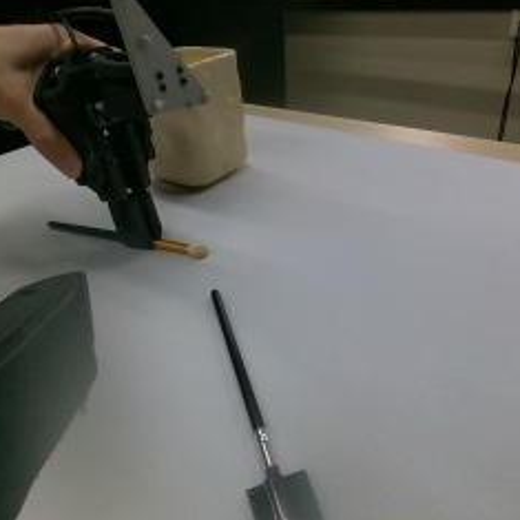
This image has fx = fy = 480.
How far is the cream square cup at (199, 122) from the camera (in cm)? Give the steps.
Physical size ~ 13.4 cm
Opposite edges: (196, 187), (203, 47)
Size in pixels = sqrt((203 - 196)**2 + (187 - 47)**2) = 140 px
Depth = focal length * physical size / size in pixels = 480 * 13.4 / 140 = 45.9 cm
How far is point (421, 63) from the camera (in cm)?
147.6
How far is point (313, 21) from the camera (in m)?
1.619
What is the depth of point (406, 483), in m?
0.189
